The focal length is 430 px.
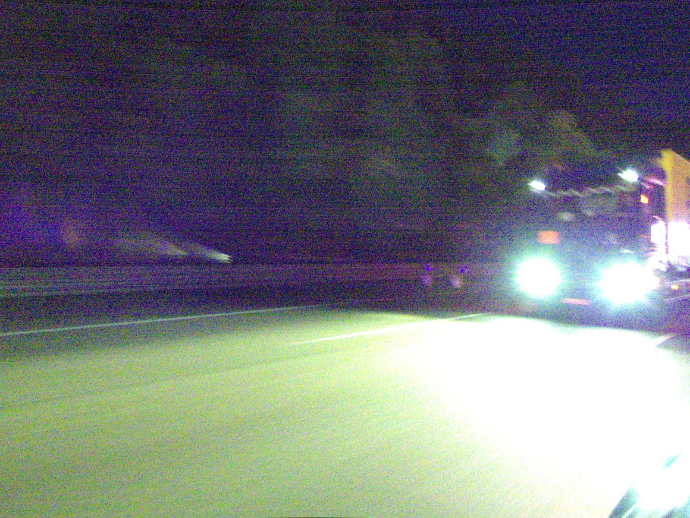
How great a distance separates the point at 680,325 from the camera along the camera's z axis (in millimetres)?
9657

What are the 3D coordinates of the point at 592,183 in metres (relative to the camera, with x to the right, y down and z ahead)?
(5.74, -1.69, 10.37)

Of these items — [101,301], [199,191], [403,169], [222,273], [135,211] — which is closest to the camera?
[101,301]

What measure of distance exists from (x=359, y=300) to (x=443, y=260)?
36.3 feet

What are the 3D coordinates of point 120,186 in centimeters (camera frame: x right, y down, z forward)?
(-859, -266, 1580)

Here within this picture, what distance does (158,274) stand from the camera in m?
12.9

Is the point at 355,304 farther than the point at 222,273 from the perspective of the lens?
No

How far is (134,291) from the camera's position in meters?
13.5

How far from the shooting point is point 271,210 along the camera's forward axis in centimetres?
2035

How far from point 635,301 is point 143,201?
1606 cm

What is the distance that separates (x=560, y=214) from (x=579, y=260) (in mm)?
1966

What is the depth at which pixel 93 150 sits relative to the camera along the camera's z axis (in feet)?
49.0

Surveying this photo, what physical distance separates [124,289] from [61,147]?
5.91 m

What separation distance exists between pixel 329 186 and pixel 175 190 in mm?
8503

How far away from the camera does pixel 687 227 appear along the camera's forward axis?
11.9 m

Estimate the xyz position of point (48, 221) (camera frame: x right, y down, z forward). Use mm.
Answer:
(-9850, -1197, 13567)

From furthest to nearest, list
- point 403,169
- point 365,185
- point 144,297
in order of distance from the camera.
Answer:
point 403,169 → point 365,185 → point 144,297

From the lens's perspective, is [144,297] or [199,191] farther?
[199,191]

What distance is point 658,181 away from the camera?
9798mm

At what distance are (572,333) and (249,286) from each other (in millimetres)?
10512

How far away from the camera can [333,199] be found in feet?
78.0

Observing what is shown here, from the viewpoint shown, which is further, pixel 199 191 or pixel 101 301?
pixel 199 191

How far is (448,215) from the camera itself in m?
30.1
